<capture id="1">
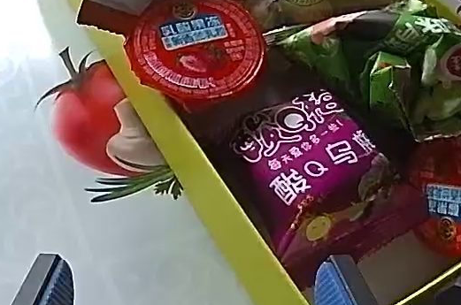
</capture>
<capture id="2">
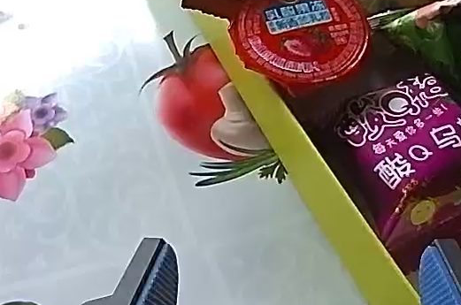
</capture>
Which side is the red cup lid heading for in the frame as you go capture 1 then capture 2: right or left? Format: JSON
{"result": "right"}
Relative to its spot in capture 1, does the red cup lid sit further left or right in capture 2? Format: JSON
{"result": "right"}
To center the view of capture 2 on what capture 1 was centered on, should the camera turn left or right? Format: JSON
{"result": "right"}
